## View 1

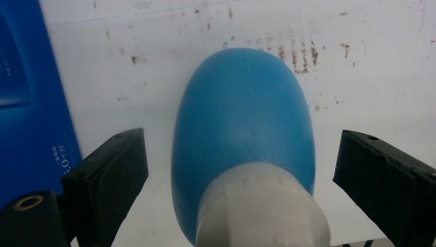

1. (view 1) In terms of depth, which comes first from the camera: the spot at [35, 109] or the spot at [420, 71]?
spot at [35, 109]
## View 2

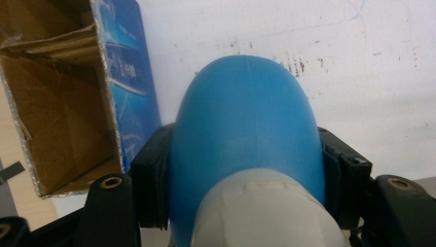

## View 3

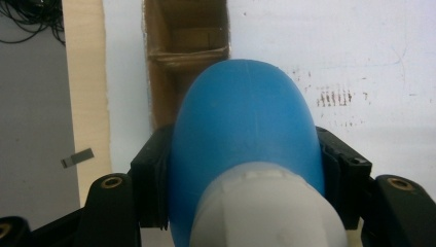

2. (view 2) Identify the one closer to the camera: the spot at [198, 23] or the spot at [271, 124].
spot at [271, 124]
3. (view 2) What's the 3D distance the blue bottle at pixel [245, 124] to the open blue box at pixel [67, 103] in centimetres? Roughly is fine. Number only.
30
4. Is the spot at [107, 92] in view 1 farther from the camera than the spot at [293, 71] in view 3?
no
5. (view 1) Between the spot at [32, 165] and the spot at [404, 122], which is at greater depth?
spot at [404, 122]
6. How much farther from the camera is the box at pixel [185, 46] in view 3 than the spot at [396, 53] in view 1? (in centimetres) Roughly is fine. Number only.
19
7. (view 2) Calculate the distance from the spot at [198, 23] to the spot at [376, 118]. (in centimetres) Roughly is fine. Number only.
35
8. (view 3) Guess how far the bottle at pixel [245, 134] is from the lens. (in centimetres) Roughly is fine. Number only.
8
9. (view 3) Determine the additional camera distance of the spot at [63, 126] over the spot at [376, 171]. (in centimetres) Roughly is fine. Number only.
56
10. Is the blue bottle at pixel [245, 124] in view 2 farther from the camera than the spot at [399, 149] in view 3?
no
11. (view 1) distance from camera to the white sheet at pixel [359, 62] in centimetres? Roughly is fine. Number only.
23
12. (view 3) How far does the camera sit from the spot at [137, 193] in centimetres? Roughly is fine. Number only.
8
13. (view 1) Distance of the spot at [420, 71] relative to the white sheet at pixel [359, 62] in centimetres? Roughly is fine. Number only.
7
